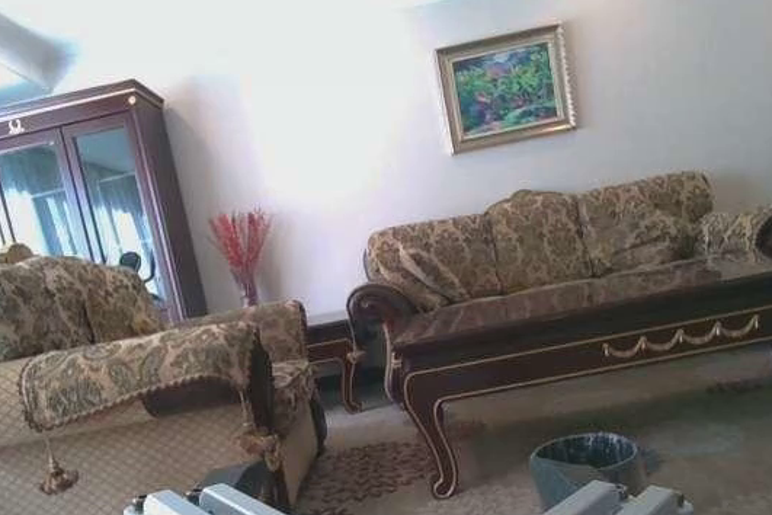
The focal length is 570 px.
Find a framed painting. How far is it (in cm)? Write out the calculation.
Pixel: (508, 82)
Edges: (444, 101), (569, 75)
Span in the image = √((569 − 444)² + (101 − 75)²) = 128 px
Real span ≈ 78.5 cm
Distance from the camera = focal length × real span ÷ span in the image = 570 × 78.5 ÷ 128 = 349.6 cm
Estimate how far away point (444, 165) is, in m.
3.652
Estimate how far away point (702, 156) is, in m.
3.549
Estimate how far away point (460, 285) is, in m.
3.052
